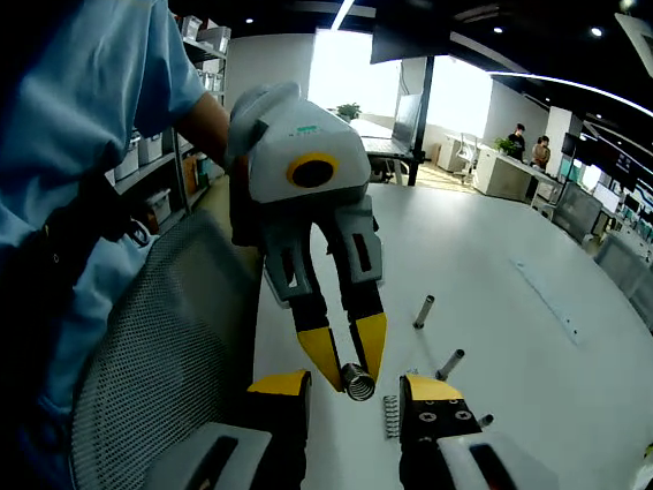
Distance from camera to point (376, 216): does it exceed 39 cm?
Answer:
Yes
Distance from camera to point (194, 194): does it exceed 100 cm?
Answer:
Yes
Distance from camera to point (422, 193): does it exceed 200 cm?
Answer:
No
